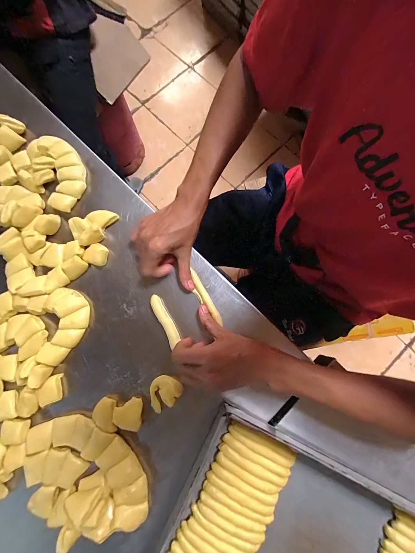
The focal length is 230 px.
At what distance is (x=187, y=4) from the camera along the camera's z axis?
5.311 feet

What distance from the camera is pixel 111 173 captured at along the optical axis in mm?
441

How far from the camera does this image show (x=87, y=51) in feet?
2.480

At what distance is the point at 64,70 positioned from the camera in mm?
721

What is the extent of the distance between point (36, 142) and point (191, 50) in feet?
5.610

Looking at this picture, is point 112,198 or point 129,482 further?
point 112,198

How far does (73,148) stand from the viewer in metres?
0.434

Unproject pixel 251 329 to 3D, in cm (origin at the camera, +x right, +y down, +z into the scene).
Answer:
(7.4, 8.7, 38.9)

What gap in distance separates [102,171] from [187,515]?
22.48 inches

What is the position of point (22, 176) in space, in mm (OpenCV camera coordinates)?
(-323, -175, 409)

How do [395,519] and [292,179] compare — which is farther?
[292,179]

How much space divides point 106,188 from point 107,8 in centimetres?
85.6

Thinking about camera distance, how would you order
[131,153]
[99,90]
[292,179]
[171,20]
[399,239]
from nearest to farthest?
[399,239]
[292,179]
[99,90]
[131,153]
[171,20]

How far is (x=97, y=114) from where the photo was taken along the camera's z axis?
0.881 m

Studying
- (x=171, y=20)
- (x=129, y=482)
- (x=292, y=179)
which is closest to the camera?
(x=129, y=482)

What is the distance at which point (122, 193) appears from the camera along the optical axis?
42.4 cm

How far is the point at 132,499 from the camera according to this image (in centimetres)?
32.5

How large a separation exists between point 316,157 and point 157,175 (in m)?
1.221

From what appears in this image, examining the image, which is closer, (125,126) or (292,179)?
(292,179)

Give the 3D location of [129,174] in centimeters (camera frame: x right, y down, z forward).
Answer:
(-44.6, -58.4, 133.8)

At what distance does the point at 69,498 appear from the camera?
322mm

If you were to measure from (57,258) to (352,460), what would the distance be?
0.559 metres

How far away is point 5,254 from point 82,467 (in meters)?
0.357
